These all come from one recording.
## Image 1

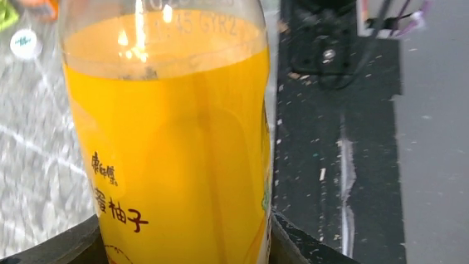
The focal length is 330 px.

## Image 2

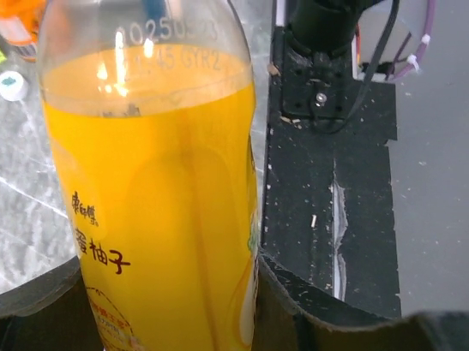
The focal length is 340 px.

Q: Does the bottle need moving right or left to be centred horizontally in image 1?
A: Right
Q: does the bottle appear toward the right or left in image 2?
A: Left
